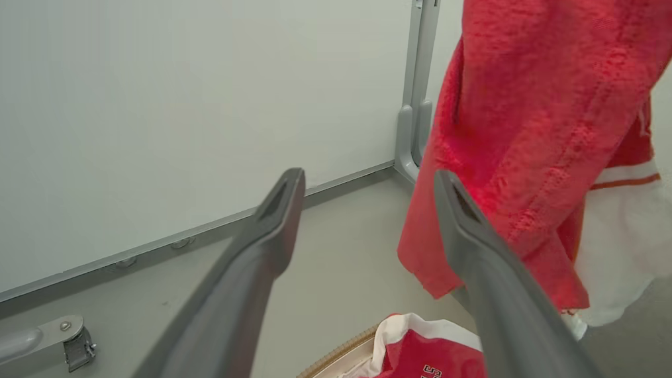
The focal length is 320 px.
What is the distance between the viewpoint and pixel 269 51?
600mm

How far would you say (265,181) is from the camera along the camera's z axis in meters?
0.741

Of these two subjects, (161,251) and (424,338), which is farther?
(161,251)

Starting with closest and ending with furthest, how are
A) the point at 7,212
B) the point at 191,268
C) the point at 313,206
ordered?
the point at 7,212, the point at 191,268, the point at 313,206

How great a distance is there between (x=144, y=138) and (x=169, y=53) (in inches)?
6.07

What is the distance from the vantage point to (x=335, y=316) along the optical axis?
25.33 inches

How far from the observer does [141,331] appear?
2.071ft

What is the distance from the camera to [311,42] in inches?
24.66

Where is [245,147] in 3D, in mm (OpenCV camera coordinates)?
(-186, -87, 679)

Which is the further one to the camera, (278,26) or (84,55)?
(278,26)

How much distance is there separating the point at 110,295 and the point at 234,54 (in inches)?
22.19

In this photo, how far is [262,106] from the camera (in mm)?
649

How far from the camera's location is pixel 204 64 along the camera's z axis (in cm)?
56.1

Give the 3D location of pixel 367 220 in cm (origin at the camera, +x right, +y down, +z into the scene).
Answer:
(8.5, 8.3, 86.6)

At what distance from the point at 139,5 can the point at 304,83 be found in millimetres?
299

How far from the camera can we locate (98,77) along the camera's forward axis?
0.503 metres

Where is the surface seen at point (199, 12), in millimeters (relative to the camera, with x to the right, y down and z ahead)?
(-217, -282, 519)

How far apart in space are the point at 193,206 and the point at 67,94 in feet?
0.940

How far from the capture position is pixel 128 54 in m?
0.505

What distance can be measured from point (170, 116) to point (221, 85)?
10.5 cm

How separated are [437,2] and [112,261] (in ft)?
2.934

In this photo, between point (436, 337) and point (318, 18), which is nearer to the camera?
point (436, 337)

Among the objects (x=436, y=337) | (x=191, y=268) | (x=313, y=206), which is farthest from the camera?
(x=313, y=206)
